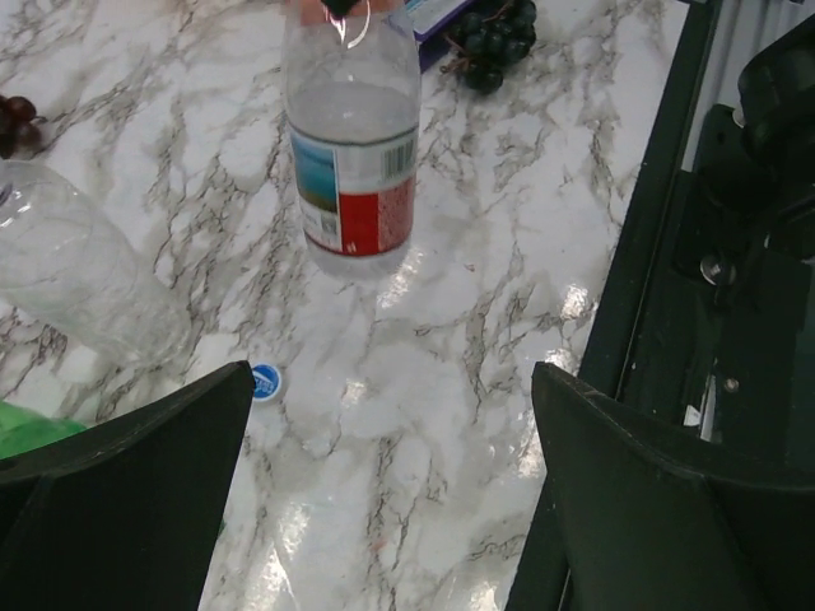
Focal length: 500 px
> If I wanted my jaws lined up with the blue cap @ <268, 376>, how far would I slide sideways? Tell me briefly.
Measured left/right from the fingertips, the blue cap @ <268, 376> sits 9.5 cm to the left.
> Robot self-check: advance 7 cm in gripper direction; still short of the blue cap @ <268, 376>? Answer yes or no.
Yes.
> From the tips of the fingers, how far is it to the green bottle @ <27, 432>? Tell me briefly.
The Euclidean distance from the gripper fingertips to the green bottle @ <27, 432> is 23.3 cm.
